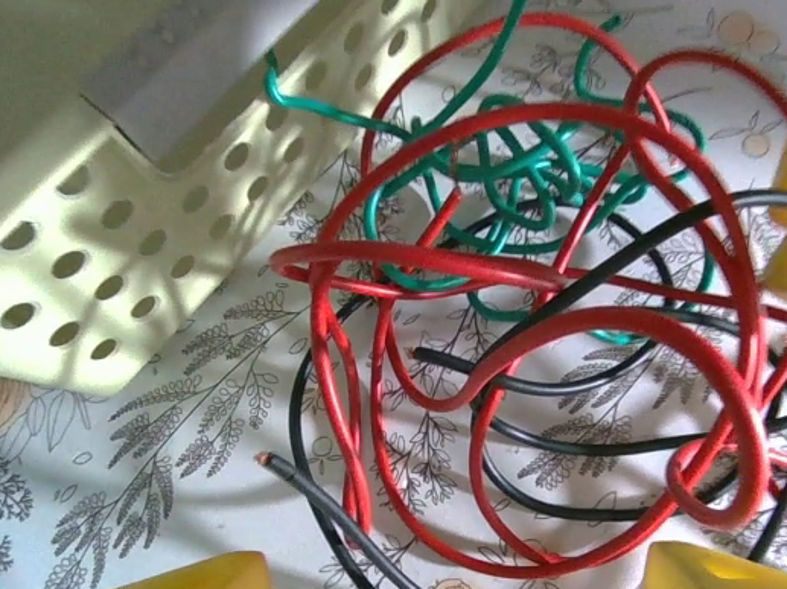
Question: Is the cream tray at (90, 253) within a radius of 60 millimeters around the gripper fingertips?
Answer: No.

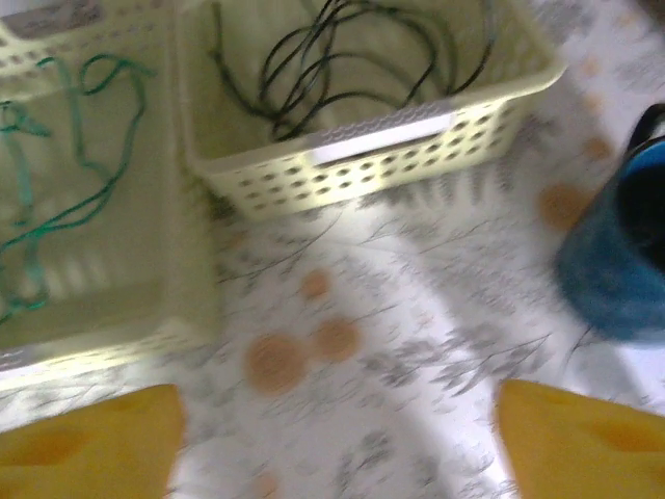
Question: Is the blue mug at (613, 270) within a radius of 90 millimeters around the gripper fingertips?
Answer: No.

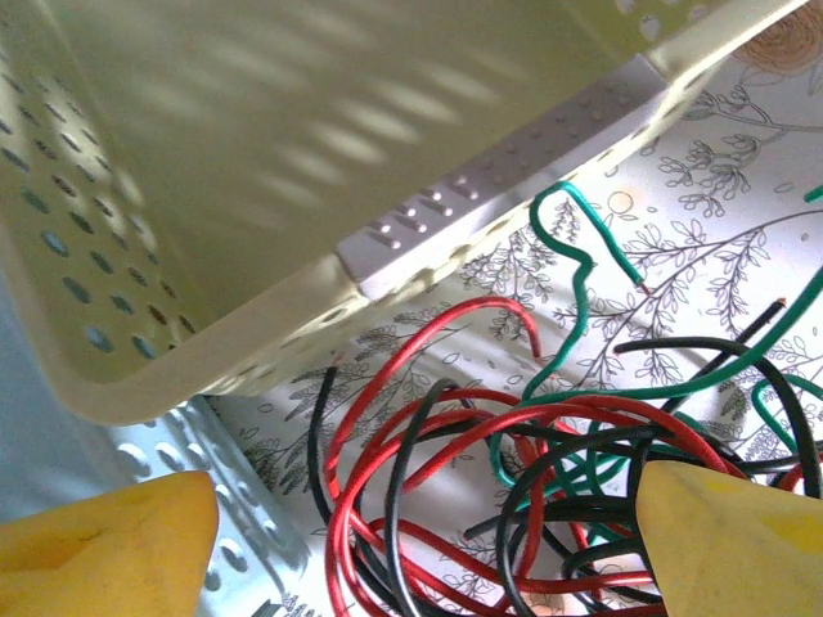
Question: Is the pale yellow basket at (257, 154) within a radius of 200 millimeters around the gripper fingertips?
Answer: Yes.

